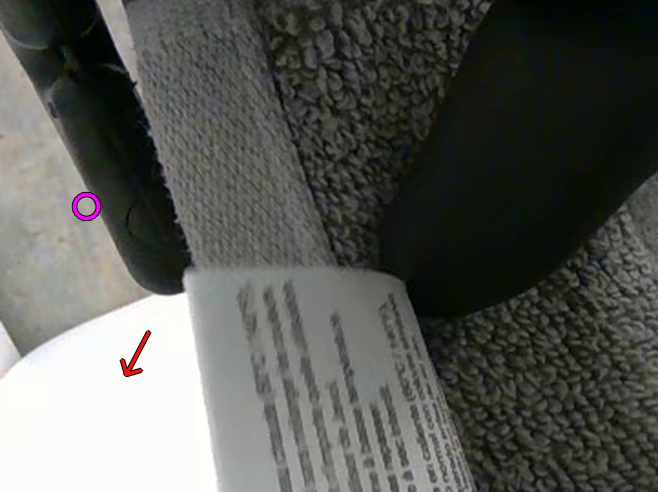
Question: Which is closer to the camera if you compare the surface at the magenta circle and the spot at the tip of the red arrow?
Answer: the spot at the tip of the red arrow

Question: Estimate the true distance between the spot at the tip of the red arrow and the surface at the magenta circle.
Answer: about 20.8cm

